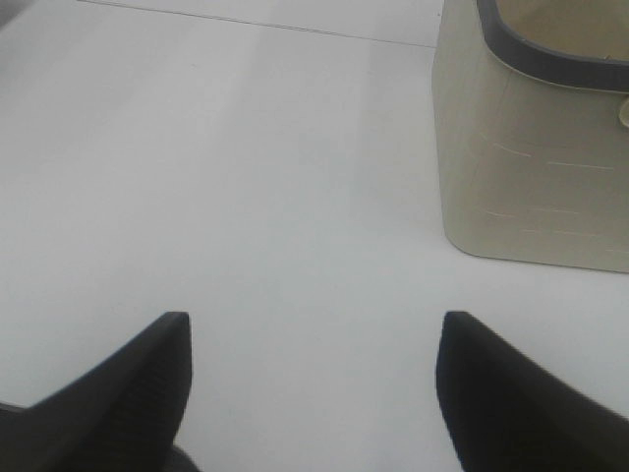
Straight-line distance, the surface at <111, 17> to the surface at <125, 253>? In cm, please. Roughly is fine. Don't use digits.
forty-three centimetres
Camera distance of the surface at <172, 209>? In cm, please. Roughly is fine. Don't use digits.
forty-seven centimetres
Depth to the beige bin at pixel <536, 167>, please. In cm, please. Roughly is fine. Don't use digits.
thirty-five centimetres
